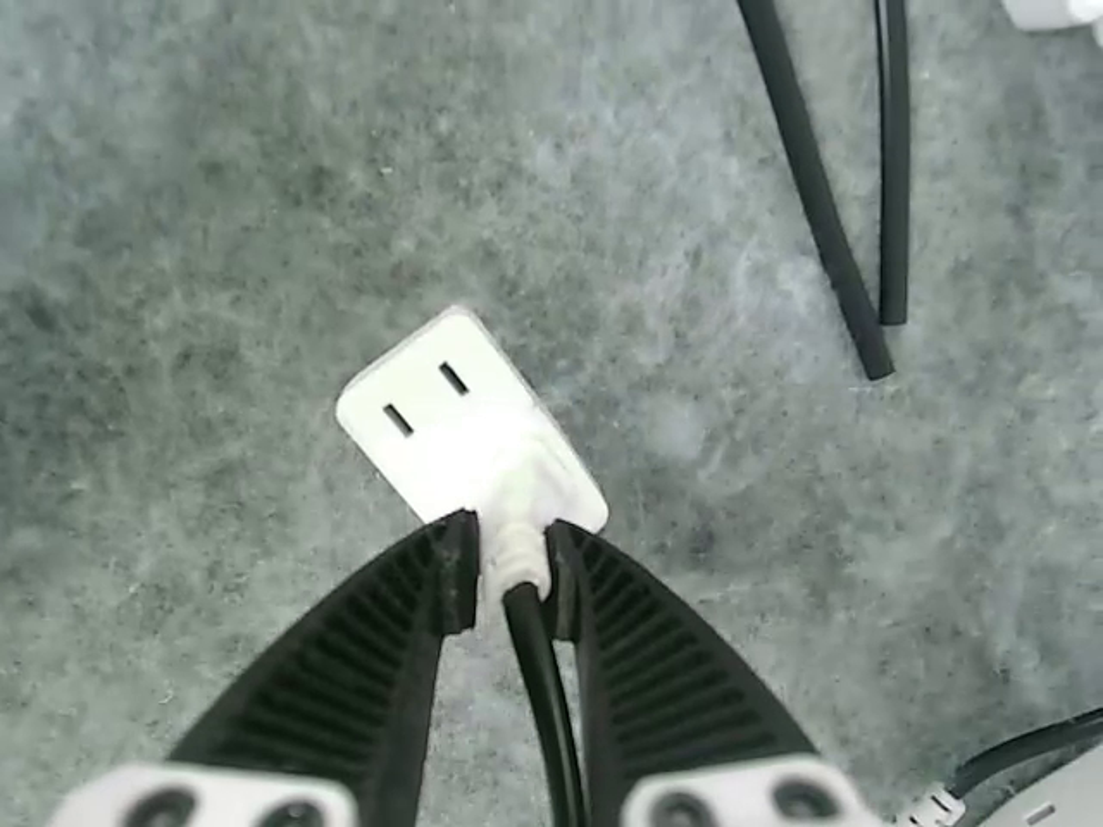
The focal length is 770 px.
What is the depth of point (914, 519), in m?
0.156
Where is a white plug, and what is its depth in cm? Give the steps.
Location: (445, 417)
Edges: (417, 514), (543, 409)
Apparent span = √((543 − 417)² + (514 − 409)²) = 164 px
True span ≈ 3.2 cm
Depth = focal length × true span ÷ apparent span = 770 × 3.2 ÷ 164 = 15.0 cm
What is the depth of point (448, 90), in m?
0.128
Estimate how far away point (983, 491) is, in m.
0.154
